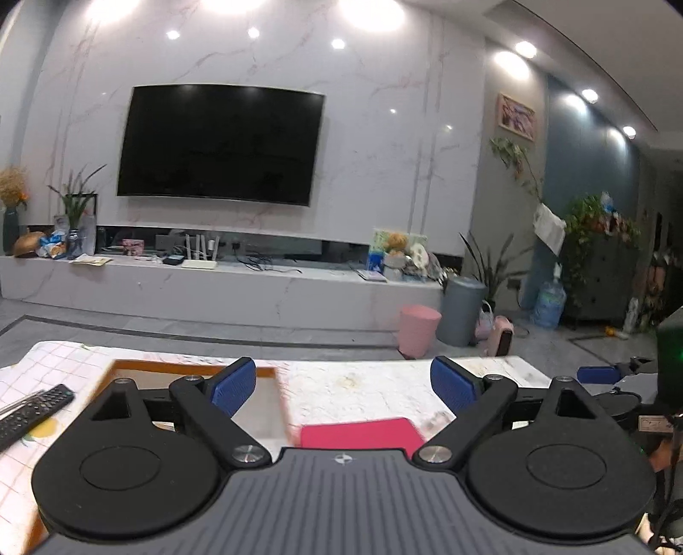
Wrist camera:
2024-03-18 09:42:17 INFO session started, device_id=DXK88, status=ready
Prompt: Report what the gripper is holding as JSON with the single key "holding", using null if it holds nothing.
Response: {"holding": null}

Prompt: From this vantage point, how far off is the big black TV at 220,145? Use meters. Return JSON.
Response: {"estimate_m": 1.56}

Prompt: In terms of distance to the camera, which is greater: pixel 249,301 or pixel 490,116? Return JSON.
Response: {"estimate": "pixel 490,116"}

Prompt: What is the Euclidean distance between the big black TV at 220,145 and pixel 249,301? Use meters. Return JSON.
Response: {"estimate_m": 0.89}

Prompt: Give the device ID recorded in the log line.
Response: DXK88

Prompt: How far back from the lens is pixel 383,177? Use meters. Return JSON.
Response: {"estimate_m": 1.94}

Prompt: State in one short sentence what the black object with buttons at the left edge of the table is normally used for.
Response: It is a remote control, used to operate a device such as a television from across the room.

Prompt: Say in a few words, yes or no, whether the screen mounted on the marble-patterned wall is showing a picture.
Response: No, it is dark.

